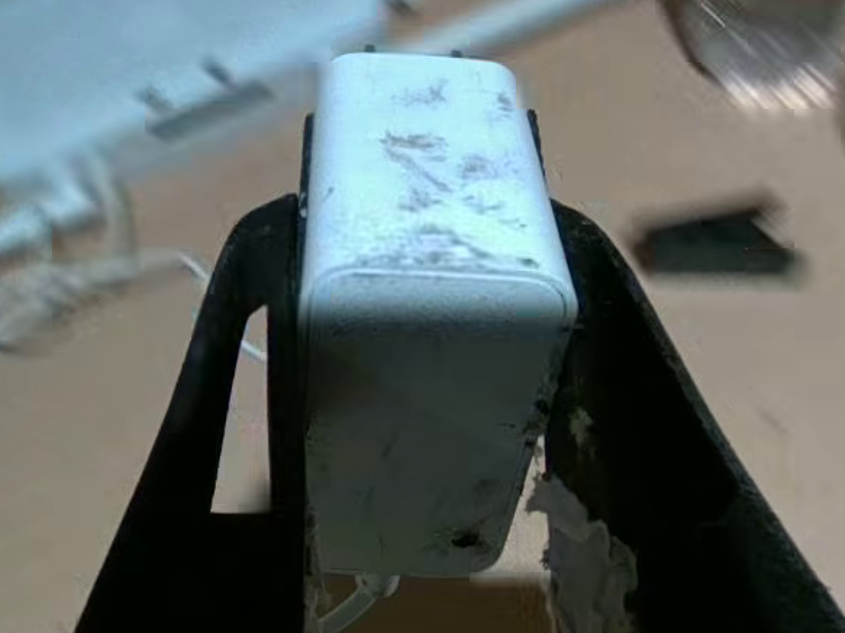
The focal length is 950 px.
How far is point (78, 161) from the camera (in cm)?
43.3
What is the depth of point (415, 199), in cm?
10.2
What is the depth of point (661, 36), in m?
0.441
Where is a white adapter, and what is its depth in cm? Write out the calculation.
Pixel: (436, 293)
Edges: (299, 309), (571, 324)
Span in pixels = √((571 - 299)² + (324 - 309)²) = 272 px
True span ≈ 2.8 cm
Depth = focal length · true span / span in pixels = 950 · 2.8 / 272 = 9.8 cm
